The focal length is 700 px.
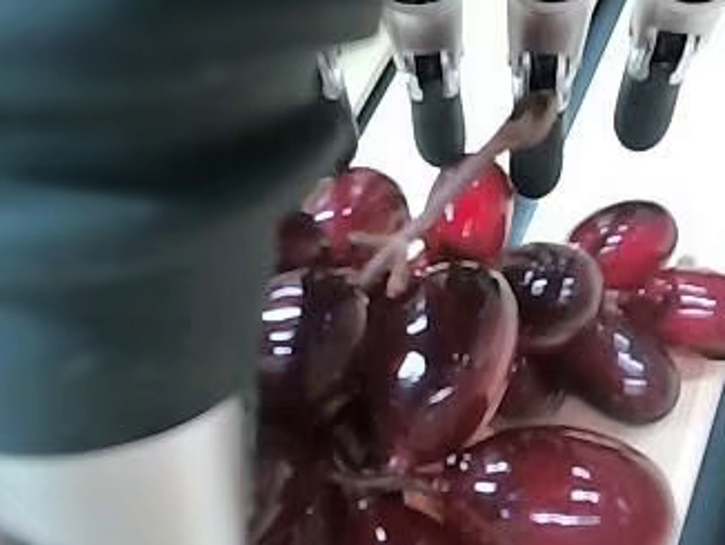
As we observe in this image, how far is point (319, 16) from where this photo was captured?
55 millimetres

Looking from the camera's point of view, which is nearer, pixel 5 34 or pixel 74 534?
pixel 5 34

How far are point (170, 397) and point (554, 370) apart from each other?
117mm

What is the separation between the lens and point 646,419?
0.149m

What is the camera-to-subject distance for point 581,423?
0.162 m

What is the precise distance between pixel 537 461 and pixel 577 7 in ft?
0.294

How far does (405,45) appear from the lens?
0.153 meters

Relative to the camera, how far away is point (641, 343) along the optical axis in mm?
151

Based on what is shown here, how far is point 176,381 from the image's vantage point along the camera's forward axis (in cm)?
6.2

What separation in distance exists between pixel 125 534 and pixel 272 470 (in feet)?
0.182

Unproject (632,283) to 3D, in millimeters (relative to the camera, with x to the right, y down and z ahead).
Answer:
(64, 3, 159)

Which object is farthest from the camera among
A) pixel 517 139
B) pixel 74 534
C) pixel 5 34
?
pixel 517 139

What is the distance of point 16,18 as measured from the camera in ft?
0.145

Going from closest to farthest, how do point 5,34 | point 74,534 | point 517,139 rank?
point 5,34, point 74,534, point 517,139

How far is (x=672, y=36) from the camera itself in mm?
130

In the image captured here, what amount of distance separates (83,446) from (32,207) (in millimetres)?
22

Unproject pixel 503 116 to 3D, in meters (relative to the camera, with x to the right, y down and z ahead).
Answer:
(0.048, -0.053, 0.237)

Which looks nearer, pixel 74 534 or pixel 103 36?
pixel 103 36

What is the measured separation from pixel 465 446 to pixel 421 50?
3.29 inches

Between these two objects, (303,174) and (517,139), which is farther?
(517,139)

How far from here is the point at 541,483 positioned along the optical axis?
122 millimetres

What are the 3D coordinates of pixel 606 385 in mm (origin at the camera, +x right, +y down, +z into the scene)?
(55, 26, 152)

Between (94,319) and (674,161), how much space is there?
18.1 cm
